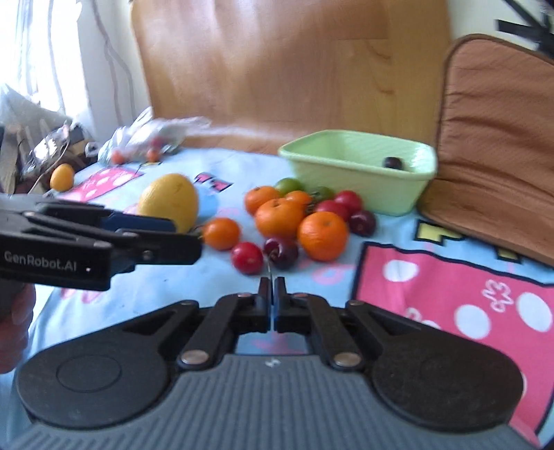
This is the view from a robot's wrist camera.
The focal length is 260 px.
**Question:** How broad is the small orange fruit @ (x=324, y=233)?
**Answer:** 3.7 centimetres

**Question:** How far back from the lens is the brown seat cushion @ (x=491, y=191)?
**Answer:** 24.3 centimetres

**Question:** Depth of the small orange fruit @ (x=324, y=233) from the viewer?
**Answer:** 18.6 centimetres

